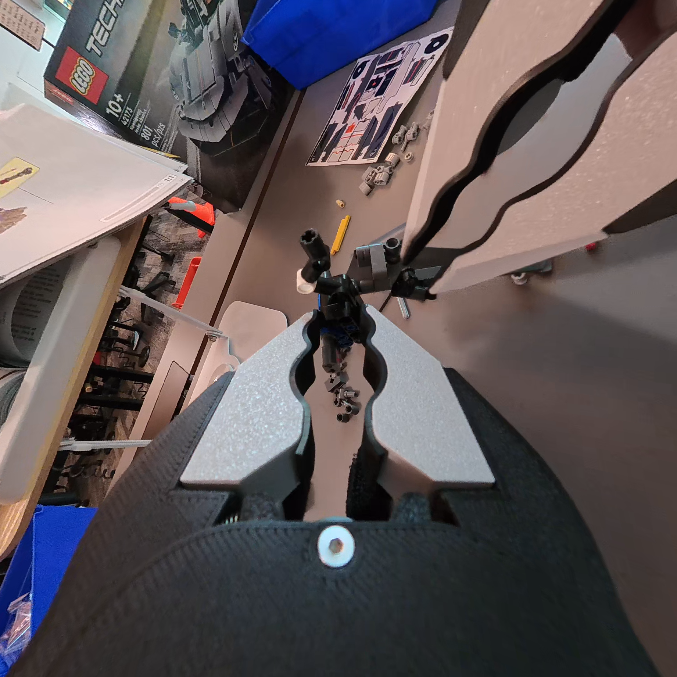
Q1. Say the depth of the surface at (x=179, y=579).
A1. about 4.5 cm

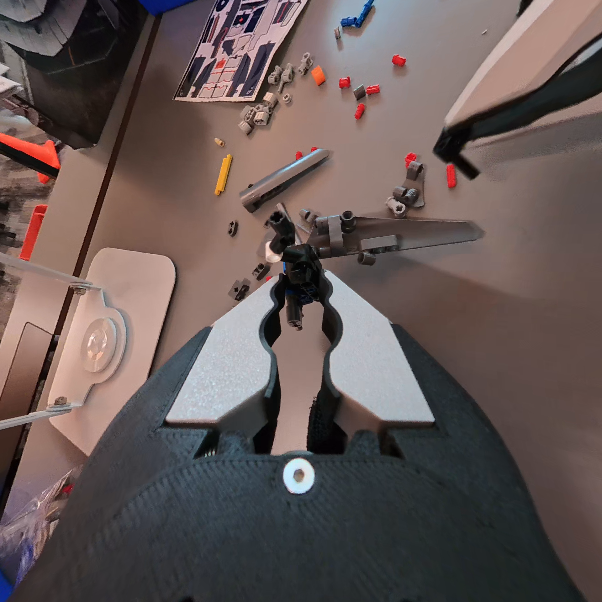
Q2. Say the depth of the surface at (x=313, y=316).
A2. about 19.5 cm

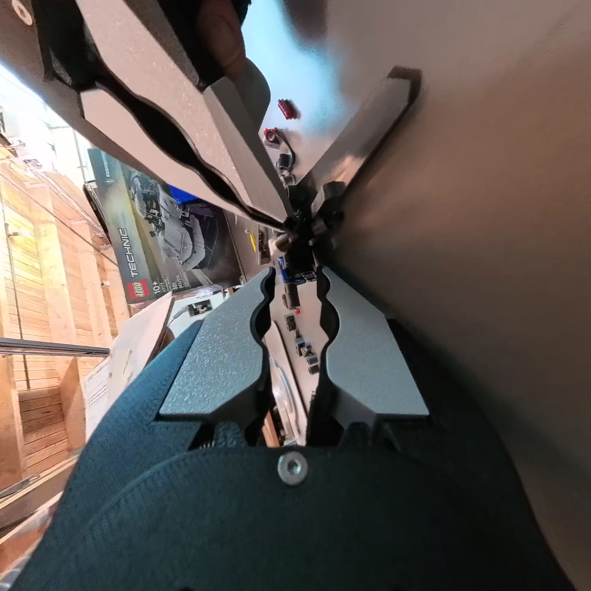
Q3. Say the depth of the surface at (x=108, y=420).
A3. about 6.1 cm

